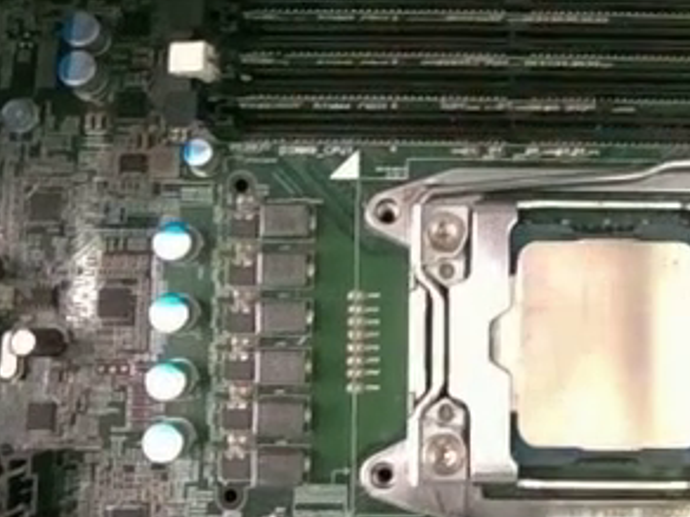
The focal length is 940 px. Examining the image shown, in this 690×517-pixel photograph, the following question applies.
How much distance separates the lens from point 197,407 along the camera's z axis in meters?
0.204

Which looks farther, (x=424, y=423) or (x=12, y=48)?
(x=12, y=48)

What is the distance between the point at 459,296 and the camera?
7.74 inches

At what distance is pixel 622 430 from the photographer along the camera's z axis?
0.189m

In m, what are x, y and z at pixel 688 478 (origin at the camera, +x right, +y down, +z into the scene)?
(0.071, 0.045, 0.189)

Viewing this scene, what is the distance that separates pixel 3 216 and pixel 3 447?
0.162ft

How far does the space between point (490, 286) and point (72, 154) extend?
0.096 meters

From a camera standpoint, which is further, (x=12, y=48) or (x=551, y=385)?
(x=12, y=48)

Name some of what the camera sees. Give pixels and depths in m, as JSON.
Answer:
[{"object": "cpu cover", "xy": [469, 348], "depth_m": 0.195}, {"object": "silver-grey cpu", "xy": [608, 336], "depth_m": 0.190}]

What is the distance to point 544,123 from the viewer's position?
0.661 ft

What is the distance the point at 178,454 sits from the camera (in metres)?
0.196

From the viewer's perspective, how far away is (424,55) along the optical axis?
208mm

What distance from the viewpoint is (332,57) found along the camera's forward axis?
0.686ft

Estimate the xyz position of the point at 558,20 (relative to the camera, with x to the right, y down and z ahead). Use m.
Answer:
(0.048, -0.053, 0.203)

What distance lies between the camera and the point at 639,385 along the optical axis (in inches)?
7.44

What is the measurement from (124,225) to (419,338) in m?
0.069

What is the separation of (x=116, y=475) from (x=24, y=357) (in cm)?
3.1
